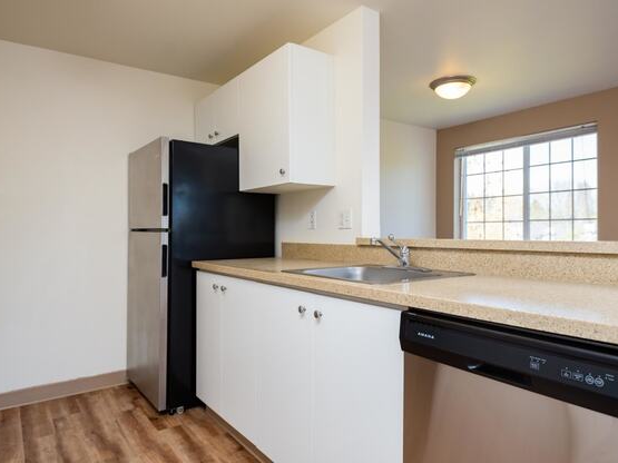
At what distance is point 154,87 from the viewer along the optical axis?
3023 millimetres

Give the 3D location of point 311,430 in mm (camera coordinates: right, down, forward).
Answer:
(8, 701, 1501)

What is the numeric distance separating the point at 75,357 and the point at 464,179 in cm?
404

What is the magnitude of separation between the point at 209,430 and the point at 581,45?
10.3 feet

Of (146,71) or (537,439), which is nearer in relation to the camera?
(537,439)

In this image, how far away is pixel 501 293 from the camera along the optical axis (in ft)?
3.73

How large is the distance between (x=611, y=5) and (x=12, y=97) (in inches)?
133

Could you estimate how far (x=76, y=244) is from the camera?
2.74 metres

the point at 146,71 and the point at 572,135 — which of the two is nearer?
the point at 146,71

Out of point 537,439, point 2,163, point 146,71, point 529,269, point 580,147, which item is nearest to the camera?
point 537,439

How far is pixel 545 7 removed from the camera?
222 cm

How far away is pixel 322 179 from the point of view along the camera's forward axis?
7.42 feet

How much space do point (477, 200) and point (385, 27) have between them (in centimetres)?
275

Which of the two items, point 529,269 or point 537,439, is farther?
point 529,269

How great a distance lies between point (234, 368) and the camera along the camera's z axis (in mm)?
1989

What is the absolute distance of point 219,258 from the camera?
98.2 inches

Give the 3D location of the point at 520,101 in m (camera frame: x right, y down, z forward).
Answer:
(1.92, -1.18, 3.84)

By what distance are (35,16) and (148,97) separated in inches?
32.6

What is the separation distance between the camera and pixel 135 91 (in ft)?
9.69

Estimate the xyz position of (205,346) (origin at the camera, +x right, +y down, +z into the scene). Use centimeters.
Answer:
(-55, 62, 229)

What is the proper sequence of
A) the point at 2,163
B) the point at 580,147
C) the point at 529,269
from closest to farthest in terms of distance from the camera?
the point at 529,269 → the point at 2,163 → the point at 580,147

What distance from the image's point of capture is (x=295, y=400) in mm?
1579

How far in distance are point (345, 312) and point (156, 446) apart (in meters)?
1.29
